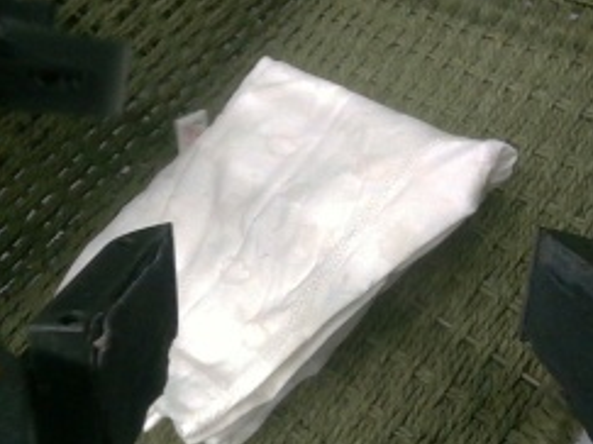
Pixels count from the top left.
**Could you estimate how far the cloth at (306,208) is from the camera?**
22.5 cm

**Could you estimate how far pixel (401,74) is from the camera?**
29.6 cm

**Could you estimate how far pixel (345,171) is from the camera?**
22.8 cm

